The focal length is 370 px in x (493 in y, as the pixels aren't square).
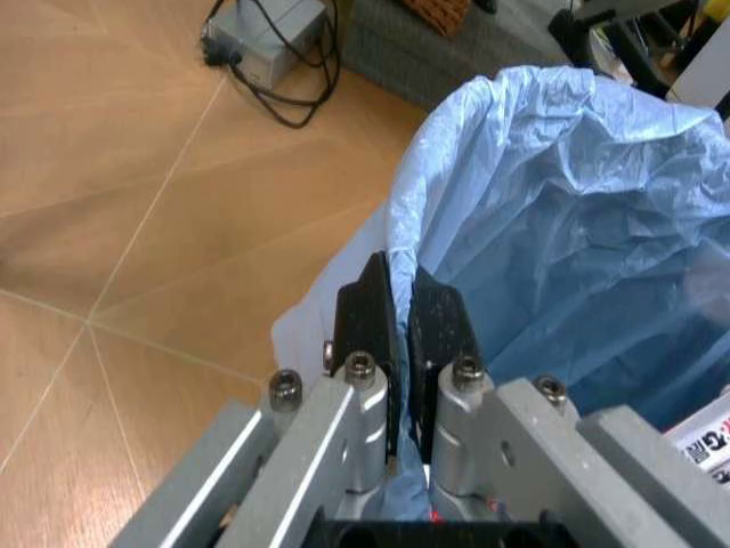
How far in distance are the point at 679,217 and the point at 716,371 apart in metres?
0.07

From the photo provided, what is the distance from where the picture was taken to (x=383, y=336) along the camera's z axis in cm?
9.1

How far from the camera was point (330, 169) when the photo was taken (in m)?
0.62

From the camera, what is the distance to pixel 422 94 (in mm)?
798

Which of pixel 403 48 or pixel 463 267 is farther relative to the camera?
pixel 403 48

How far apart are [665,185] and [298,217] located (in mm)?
459

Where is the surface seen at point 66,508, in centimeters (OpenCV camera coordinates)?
(-25.6, 15.1, 31.8)

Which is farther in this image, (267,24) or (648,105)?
(267,24)

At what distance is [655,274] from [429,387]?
164 millimetres

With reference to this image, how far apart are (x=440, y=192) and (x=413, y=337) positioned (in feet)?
0.17

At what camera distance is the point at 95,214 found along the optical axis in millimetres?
451

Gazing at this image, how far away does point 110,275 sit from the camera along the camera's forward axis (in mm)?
422

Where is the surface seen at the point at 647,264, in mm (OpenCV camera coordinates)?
(141, -5, 179)

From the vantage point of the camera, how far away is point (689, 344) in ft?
0.60

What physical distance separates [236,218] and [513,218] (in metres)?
0.42

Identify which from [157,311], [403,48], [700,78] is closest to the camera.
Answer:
[157,311]

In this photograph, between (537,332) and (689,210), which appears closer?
(689,210)

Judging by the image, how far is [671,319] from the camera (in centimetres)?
18.5

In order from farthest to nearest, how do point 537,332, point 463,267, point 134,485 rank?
point 134,485 > point 537,332 > point 463,267

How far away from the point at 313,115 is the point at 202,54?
213 millimetres

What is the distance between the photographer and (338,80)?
2.489ft

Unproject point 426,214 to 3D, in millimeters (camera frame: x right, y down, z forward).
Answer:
(23, -16, 128)

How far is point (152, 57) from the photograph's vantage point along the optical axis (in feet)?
2.01
